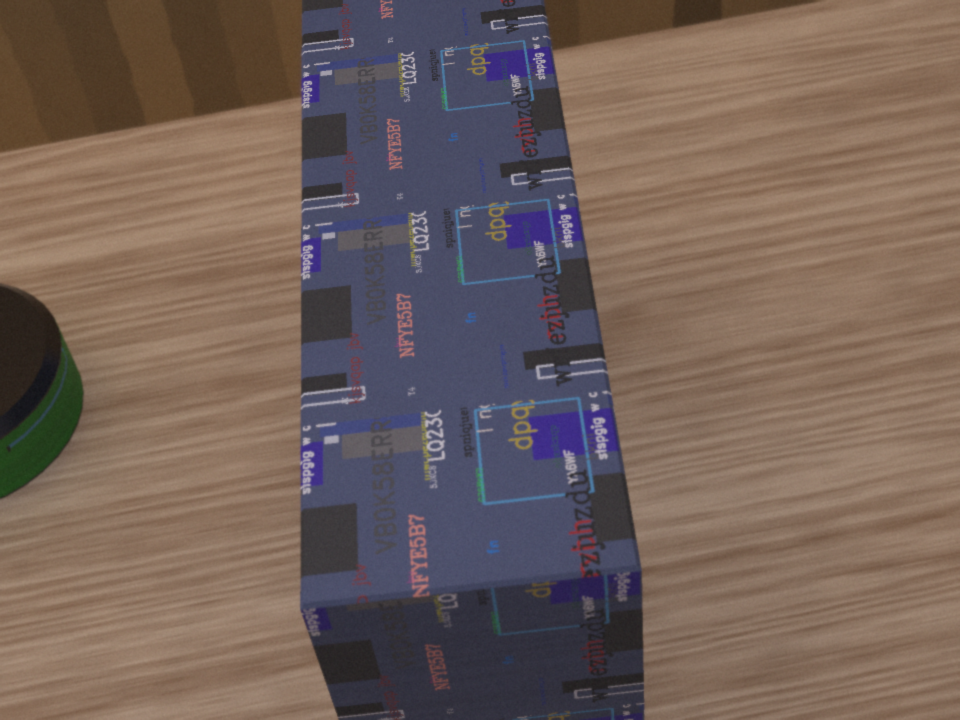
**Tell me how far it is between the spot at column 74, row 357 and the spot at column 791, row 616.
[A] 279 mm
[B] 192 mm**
A

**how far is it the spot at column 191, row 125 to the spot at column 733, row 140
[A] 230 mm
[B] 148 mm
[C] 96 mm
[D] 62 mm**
A

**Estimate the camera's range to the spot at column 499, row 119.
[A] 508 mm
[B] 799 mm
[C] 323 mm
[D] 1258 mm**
C

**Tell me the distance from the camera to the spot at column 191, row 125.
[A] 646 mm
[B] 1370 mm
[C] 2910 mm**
A

